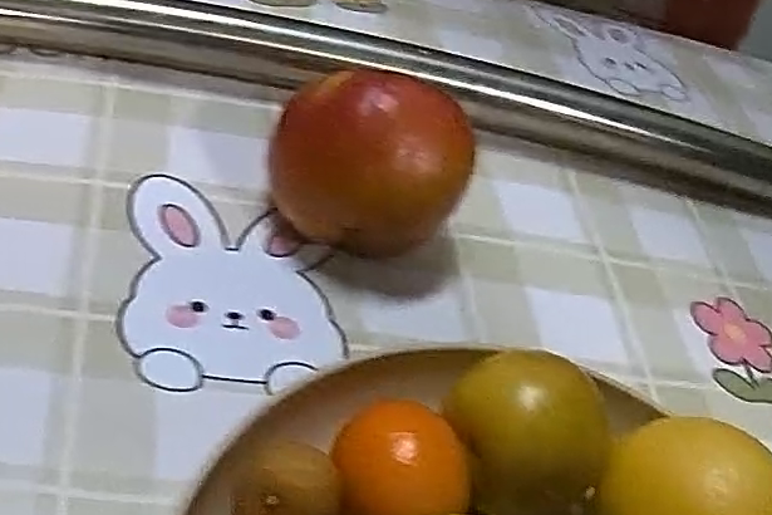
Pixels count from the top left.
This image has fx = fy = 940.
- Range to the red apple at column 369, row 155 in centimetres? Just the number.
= 29
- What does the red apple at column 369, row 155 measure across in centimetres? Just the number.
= 6
